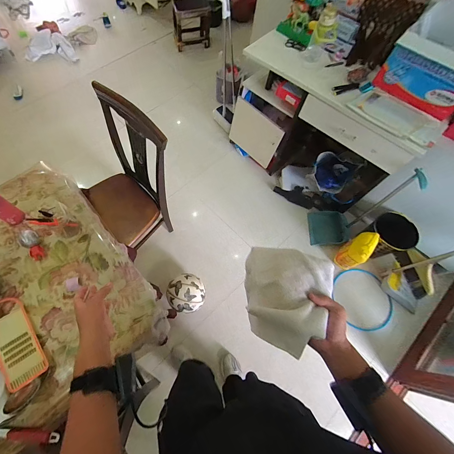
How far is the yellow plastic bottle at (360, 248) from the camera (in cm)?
136.6
